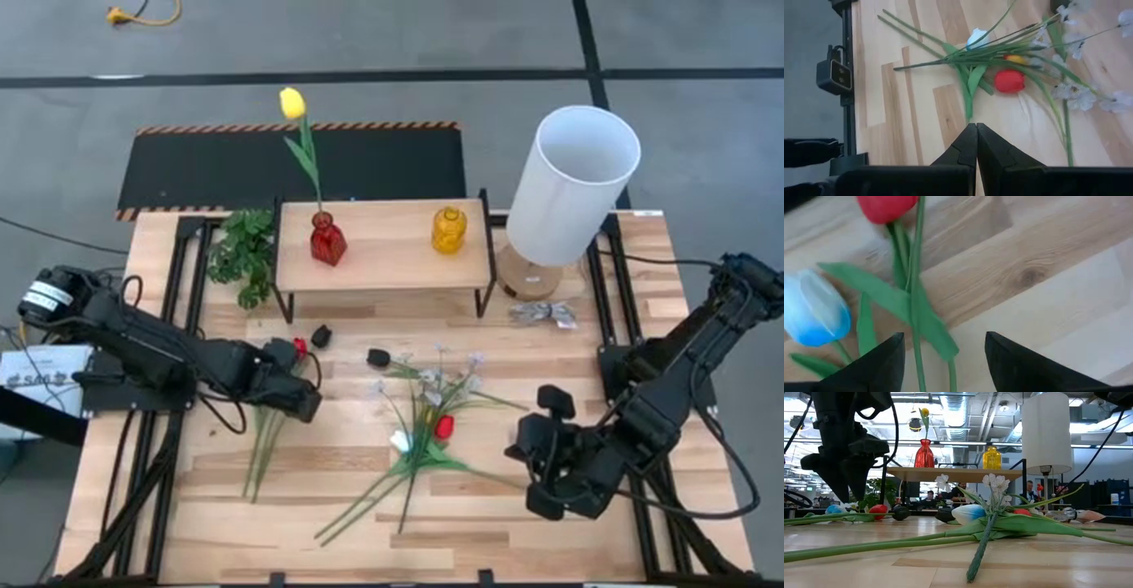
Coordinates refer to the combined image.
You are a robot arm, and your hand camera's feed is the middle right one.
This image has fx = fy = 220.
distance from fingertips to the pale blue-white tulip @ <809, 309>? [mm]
It's 75 millimetres.

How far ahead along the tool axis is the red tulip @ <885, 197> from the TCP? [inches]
Estimated 1.2 inches.

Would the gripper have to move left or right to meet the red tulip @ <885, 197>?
The answer is left.

